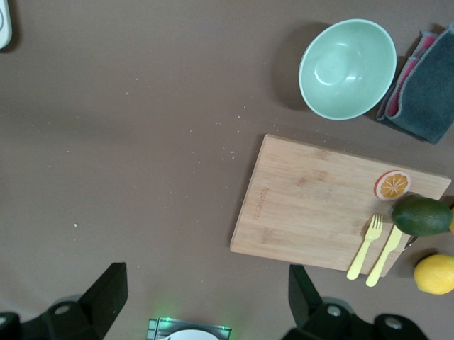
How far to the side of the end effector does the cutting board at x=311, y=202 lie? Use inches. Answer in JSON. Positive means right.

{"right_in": 6.1}

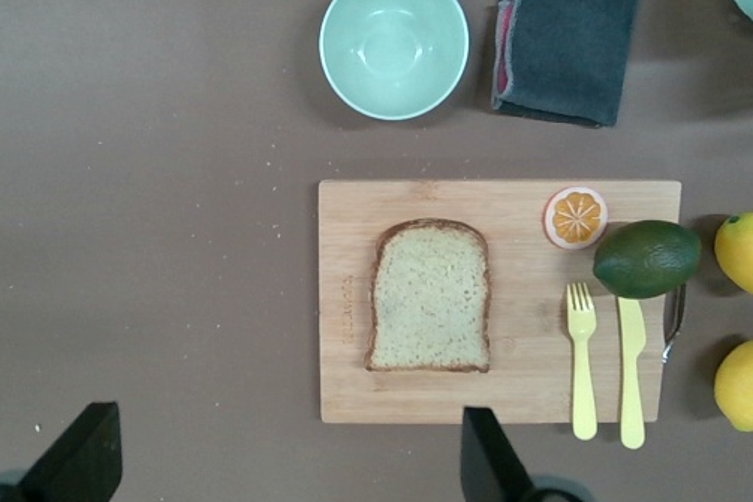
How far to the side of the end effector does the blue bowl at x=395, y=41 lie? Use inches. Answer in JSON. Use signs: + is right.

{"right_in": 2.7}

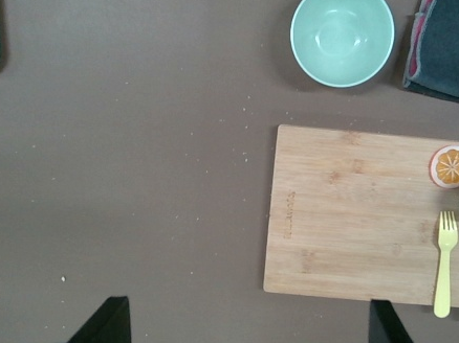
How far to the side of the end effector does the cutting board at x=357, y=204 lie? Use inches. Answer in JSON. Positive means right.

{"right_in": 4.7}

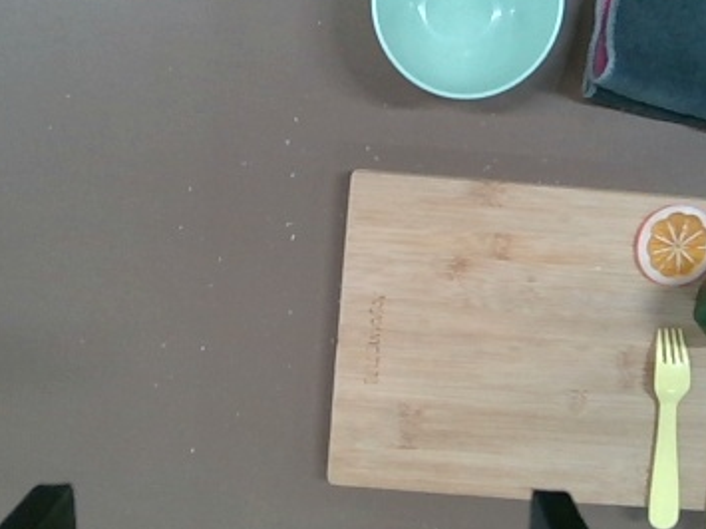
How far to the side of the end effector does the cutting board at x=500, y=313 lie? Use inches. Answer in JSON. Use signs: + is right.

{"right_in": 4.5}

